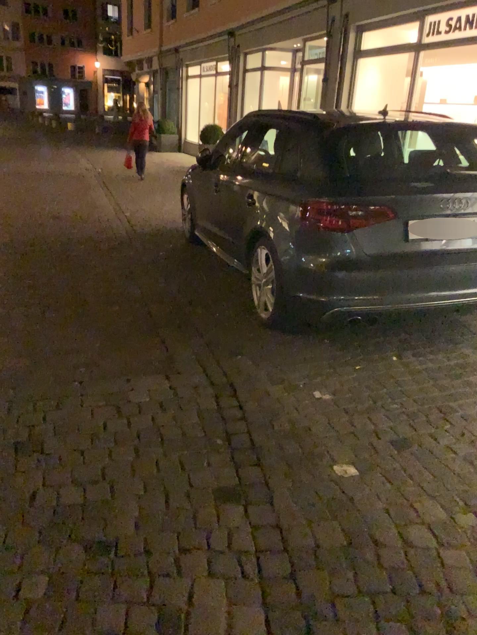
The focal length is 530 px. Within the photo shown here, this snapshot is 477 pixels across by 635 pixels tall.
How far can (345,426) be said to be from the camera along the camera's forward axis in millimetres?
2467

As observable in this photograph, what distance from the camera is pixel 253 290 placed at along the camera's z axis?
12.5ft

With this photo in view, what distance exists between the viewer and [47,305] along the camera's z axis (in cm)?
375

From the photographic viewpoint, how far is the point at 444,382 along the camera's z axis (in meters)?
2.88

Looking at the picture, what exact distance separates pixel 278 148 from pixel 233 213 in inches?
28.1

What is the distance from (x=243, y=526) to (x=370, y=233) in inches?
69.1

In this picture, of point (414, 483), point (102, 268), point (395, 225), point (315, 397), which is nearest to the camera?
point (414, 483)

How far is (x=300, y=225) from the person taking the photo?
304cm

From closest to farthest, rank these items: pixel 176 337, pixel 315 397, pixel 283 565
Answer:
1. pixel 283 565
2. pixel 315 397
3. pixel 176 337

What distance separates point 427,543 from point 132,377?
1.64 m

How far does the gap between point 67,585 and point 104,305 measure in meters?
2.46

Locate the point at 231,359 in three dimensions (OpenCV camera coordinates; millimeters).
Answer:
(-38, 289, 3096)

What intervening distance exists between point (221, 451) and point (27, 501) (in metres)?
0.78

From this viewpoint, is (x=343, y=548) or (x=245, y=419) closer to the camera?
(x=343, y=548)

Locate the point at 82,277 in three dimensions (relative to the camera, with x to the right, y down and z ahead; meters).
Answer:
(-1.30, -0.27, 4.42)

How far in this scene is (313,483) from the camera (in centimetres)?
208

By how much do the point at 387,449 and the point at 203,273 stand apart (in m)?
2.84

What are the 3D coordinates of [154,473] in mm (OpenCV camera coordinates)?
(-330, 647, 2088)

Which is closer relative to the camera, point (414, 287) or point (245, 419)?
point (245, 419)

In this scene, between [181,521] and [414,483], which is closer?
[181,521]

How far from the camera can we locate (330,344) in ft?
10.9

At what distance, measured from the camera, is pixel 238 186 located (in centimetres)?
394

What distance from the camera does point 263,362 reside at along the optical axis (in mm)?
3082
